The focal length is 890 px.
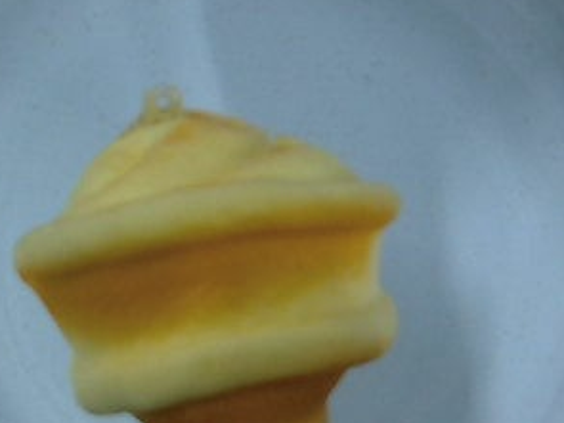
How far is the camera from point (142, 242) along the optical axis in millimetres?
124

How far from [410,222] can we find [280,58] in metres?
0.047

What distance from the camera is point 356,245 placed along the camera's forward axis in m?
0.136

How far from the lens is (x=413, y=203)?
205 millimetres

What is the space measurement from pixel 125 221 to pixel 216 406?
29 millimetres

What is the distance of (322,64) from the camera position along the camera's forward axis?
0.641ft

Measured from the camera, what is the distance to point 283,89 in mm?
197

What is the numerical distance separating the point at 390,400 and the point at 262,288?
0.099 metres

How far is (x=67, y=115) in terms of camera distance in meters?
0.197

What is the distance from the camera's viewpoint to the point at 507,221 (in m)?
0.207

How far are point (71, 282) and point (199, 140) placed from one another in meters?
0.028

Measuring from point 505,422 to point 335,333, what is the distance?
0.101 m

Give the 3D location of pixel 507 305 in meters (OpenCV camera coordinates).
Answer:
(0.050, 0.021, 0.212)

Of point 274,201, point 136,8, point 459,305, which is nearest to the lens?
point 274,201

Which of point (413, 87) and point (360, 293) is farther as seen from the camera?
point (413, 87)

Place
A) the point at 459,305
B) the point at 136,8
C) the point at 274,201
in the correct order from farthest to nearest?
1. the point at 459,305
2. the point at 136,8
3. the point at 274,201

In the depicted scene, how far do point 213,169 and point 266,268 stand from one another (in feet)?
0.054

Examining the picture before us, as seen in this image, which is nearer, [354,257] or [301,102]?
[354,257]

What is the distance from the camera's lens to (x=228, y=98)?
0.647 ft

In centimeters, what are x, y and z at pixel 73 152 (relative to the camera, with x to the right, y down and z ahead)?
(-4.7, -1.3, 19.9)

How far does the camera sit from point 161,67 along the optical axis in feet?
0.638

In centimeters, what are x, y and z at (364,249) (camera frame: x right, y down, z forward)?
(1.2, 0.6, 13.7)

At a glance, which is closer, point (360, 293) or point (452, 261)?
point (360, 293)
